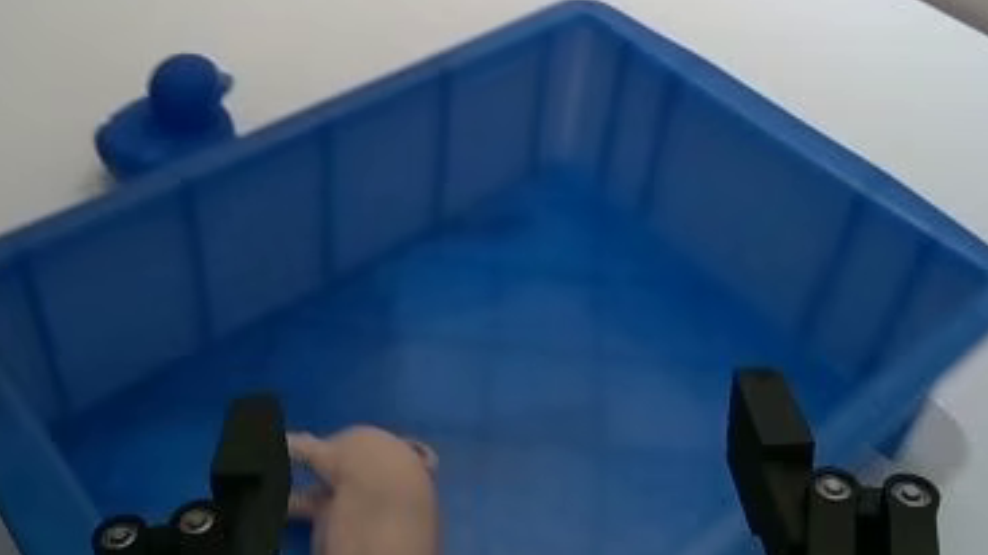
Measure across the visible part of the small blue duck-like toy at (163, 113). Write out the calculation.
Real size ≈ 5.3 cm
Endpoints: (94, 142), (231, 85)
Size in pixels = √((231 - 94)² + (142 - 85)²) = 148 px
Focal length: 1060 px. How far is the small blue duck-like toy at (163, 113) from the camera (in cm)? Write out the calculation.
Depth = focal length · real size / size in pixels = 1060 · 5.3 / 148 = 38.0 cm
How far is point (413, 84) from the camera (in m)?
0.337
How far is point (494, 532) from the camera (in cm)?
29.8
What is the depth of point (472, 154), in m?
0.377
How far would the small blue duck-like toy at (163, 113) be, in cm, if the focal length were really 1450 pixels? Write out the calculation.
Depth = focal length · real size / size in pixels = 1450 · 5.3 / 148 = 51.9 cm
